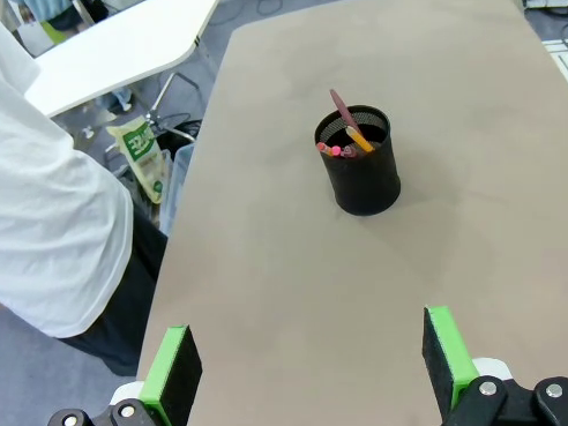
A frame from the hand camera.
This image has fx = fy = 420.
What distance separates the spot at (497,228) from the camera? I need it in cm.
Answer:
Depth: 41.8 cm.
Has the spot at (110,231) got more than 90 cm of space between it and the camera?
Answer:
nope
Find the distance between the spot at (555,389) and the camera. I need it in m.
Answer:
Depth: 0.083 m.
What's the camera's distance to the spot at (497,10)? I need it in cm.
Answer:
65.1 cm from the camera.
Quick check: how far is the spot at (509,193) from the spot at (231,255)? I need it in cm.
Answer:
~34.5 cm
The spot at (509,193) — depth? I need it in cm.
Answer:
Around 43.6 cm.
